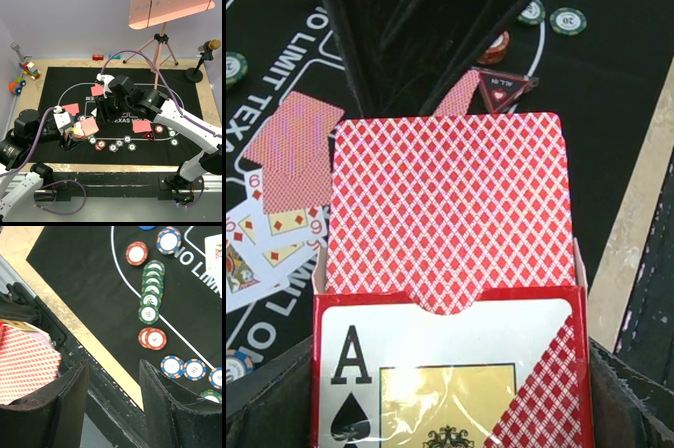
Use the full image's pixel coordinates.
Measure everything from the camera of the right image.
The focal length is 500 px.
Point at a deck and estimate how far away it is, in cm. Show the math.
Location: (445, 208)
Opposite edges: (330, 218), (569, 210)
Apparent size = sqrt((569 - 330)^2 + (218 - 210)^2) = 239 px
Real size ≈ 6.0 cm
Distance = focal length * real size / apparent size = 500 * 6.0 / 239 = 12.6 cm
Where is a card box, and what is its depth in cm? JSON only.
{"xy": [445, 440], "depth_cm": 10.8}
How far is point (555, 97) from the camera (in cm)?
50.2
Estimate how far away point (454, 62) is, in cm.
14.5
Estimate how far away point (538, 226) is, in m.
0.124
